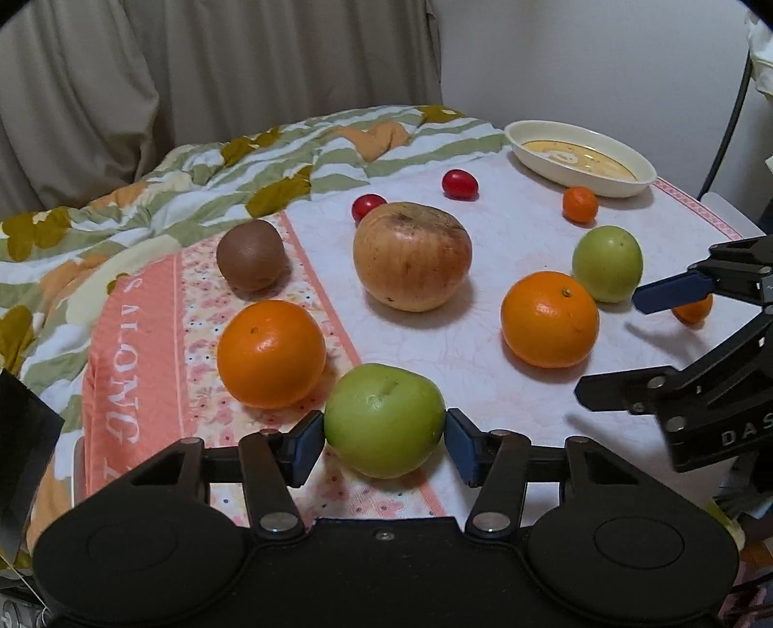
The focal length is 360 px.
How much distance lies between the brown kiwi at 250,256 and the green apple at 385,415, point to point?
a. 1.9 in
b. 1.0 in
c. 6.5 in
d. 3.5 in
c
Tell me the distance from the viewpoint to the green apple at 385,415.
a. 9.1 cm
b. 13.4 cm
b
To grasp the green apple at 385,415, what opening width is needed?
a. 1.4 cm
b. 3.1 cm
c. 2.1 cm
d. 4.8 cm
d
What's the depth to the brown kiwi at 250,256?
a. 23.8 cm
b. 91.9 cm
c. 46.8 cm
a
